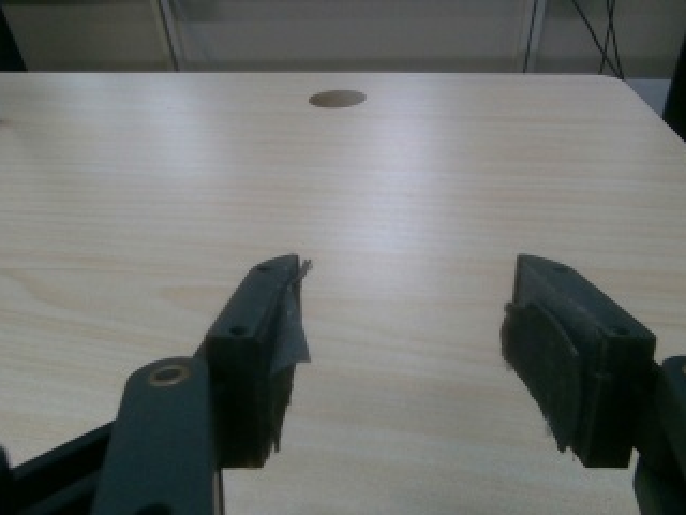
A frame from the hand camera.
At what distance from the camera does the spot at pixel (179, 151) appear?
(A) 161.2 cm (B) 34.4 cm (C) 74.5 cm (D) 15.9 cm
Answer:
B
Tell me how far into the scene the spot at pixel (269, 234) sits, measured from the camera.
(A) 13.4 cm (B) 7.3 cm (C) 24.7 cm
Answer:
C
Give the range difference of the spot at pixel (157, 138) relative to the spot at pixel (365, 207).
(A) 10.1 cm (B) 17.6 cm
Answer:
A
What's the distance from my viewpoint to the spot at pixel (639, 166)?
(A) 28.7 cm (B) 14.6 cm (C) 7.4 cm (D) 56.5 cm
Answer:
A
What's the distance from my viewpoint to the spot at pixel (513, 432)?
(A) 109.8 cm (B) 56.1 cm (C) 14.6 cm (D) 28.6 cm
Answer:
C
